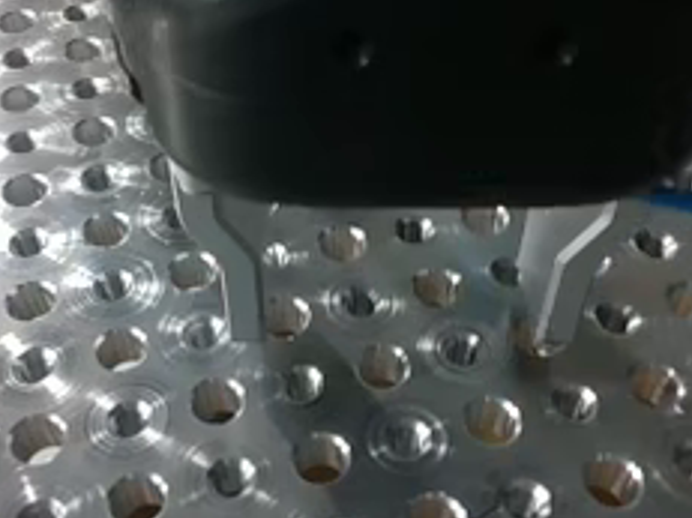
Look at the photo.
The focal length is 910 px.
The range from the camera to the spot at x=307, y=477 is 14.4 cm.
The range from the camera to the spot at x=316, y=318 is 15.9 cm.
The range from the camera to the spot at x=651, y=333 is 15.7 cm.
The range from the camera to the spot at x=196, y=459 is 14.1 cm.
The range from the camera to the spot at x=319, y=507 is 13.6 cm.
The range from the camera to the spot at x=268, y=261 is 16.7 cm.
